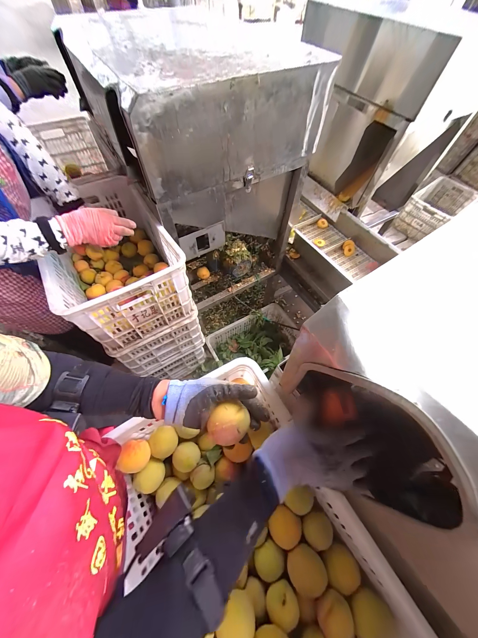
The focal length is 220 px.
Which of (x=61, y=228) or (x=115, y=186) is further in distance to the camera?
(x=115, y=186)

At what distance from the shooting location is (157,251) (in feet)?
2.970

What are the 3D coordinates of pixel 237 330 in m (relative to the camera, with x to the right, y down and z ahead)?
(-0.012, 0.076, 1.447)

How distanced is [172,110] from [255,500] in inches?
28.49

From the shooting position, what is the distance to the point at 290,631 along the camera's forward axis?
1.175ft

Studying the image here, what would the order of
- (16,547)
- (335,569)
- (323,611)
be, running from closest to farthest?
1. (16,547)
2. (323,611)
3. (335,569)

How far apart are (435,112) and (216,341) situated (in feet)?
5.157

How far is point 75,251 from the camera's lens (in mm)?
843

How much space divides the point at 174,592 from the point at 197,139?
795 millimetres

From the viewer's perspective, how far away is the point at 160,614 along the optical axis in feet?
0.660

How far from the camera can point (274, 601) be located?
38.1 cm

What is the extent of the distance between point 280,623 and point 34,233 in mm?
860

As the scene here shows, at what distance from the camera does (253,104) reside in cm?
56.2

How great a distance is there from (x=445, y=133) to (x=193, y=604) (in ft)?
6.794

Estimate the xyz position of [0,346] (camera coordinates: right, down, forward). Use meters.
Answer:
(-0.261, 0.030, 0.239)

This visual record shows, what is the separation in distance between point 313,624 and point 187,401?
1.523ft

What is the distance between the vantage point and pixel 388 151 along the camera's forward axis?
1.107 meters

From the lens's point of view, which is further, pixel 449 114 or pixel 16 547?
pixel 449 114

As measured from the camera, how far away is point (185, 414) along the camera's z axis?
0.326 m

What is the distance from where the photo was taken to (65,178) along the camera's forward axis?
2.209ft

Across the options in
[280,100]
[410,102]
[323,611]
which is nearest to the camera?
[323,611]

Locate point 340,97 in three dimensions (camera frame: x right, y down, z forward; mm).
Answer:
(622, -1361, 1340)

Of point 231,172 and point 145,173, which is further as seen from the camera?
point 231,172
